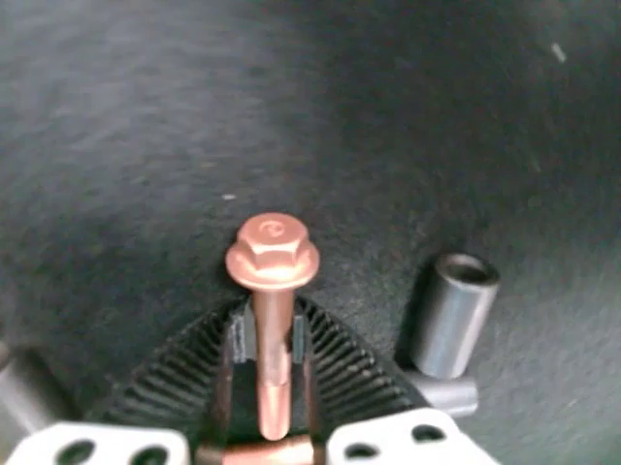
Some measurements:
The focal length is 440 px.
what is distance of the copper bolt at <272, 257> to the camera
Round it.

Somewhere near 10 centimetres.

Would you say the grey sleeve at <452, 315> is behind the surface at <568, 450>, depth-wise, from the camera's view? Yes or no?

No.

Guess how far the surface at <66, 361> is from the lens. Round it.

Approximately 13 centimetres.

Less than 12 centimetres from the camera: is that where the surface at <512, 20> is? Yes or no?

Yes.

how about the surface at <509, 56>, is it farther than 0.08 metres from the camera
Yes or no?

Yes.

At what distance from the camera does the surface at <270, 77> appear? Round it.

Roughly 9 centimetres.

